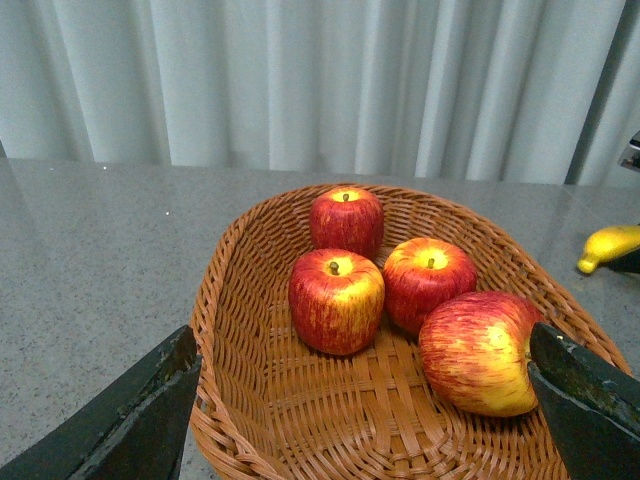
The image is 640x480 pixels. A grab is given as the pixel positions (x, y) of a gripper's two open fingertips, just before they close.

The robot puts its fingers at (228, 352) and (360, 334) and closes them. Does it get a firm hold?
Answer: No

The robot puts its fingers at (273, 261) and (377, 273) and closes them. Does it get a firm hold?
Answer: No

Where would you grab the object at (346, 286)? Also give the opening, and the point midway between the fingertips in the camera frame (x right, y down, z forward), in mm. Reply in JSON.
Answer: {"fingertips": [[275, 303], [398, 304]], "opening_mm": 89, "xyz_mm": [13, 42, 290]}

